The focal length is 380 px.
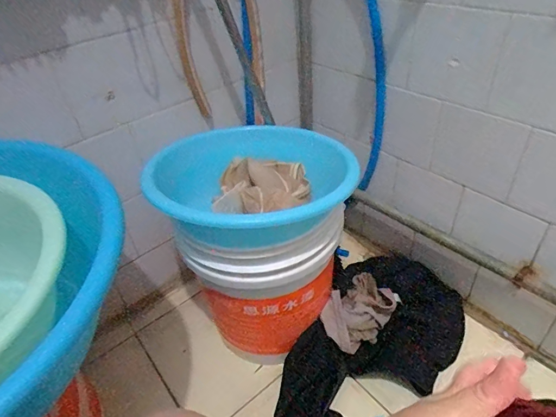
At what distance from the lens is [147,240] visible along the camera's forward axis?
84.0 centimetres

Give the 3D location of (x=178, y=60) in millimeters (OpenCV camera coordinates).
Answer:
(-182, -271, 697)

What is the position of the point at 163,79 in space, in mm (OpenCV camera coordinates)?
(-208, -235, 691)

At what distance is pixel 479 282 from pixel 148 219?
2.333ft

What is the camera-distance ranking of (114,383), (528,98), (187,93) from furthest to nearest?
(114,383) > (187,93) > (528,98)

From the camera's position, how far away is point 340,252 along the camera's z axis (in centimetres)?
99.9

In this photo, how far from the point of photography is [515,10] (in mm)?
525

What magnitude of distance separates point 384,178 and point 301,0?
41.1cm

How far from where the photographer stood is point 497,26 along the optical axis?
55.1 cm

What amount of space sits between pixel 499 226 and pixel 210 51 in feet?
2.087

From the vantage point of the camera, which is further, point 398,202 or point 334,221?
point 398,202

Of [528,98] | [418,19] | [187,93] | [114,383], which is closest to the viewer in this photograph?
[528,98]

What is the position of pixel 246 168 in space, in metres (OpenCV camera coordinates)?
(-0.059, -0.075, 0.709)

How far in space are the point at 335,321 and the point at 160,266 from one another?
1.407 feet

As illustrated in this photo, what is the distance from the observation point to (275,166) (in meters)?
0.749

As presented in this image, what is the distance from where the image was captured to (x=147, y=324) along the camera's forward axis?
2.924 ft

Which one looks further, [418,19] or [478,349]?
[478,349]

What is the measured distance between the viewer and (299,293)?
2.175 feet

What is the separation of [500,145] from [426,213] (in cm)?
21.9

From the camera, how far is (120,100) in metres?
0.668

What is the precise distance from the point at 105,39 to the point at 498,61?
612 mm

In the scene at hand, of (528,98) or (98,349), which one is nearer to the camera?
(528,98)

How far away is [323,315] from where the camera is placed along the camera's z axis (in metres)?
0.740
